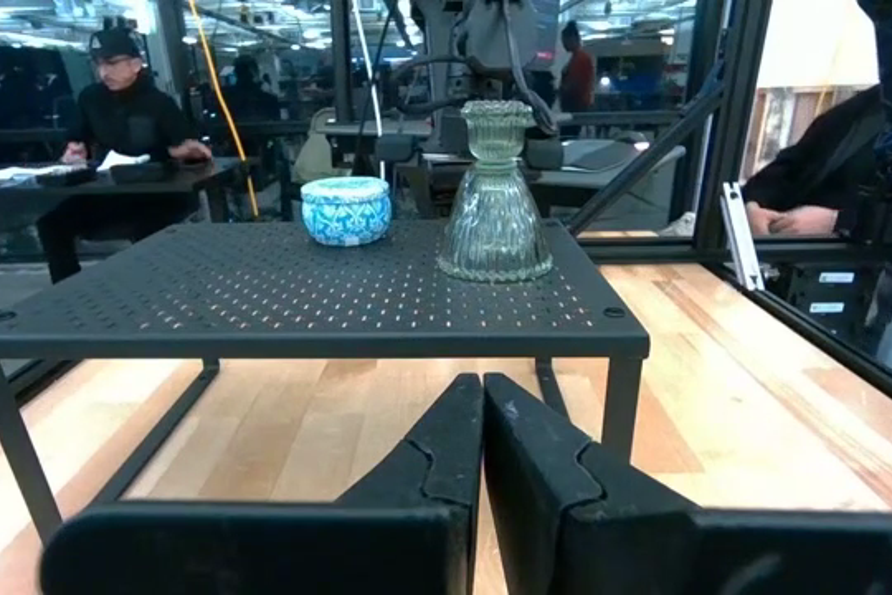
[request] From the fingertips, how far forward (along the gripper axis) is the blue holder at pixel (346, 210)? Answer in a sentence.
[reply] The gripper's remaining advance to be level with the blue holder at pixel (346, 210) is 0.274 m.
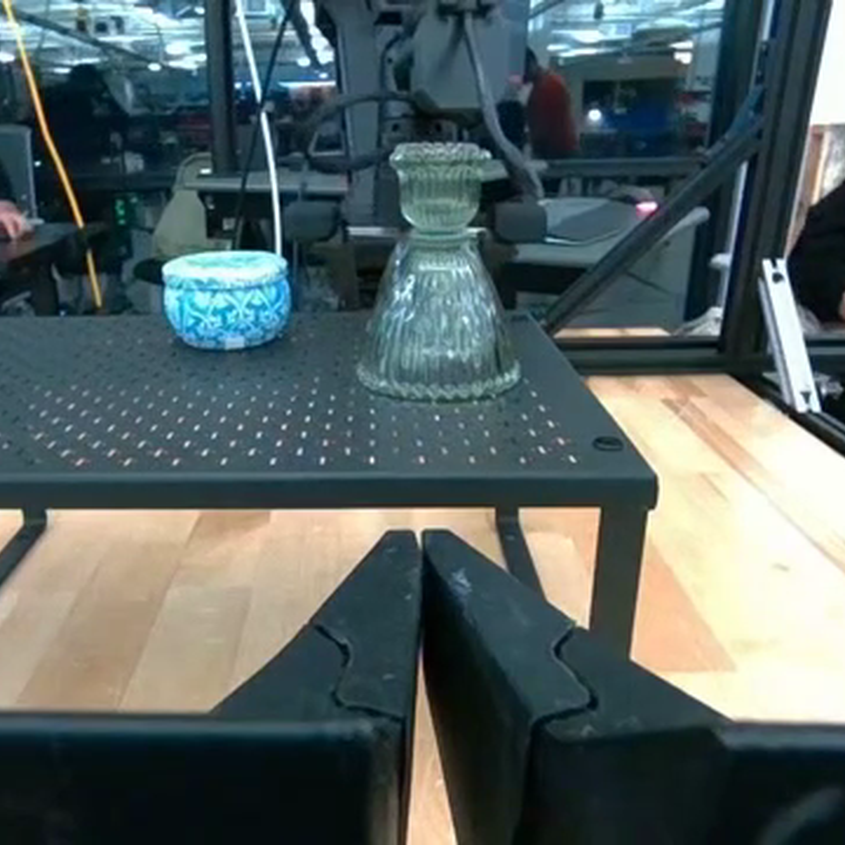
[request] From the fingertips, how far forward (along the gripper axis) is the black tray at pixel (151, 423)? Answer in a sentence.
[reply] The gripper's remaining advance to be level with the black tray at pixel (151, 423) is 0.177 m.
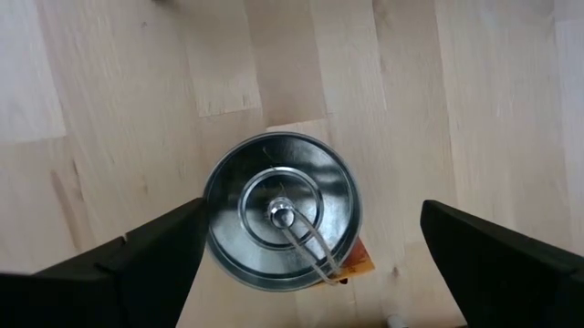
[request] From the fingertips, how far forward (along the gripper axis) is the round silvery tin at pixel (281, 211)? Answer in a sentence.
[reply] The gripper's remaining advance to be level with the round silvery tin at pixel (281, 211) is 0.022 m.
